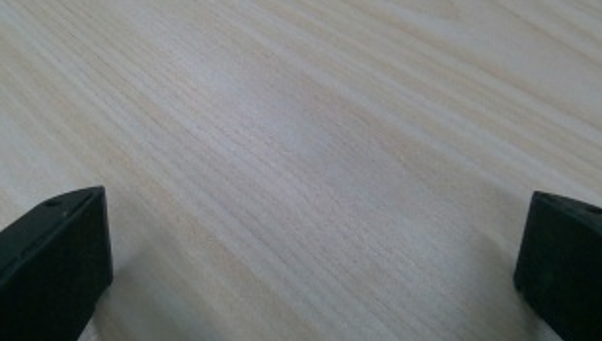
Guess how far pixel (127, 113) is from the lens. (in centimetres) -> roughly 11.5 centimeters
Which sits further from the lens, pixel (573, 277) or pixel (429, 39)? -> pixel (429, 39)
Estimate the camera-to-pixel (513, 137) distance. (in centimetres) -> roughly 12.0 centimeters
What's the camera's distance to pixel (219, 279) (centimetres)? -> roughly 9.7 centimeters
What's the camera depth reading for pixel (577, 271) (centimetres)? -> roughly 7.3 centimeters
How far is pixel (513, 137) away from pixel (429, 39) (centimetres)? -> roughly 3.9 centimeters
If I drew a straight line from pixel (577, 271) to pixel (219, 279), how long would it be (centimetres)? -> roughly 6.9 centimeters
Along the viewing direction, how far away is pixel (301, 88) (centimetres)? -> roughly 12.3 centimeters
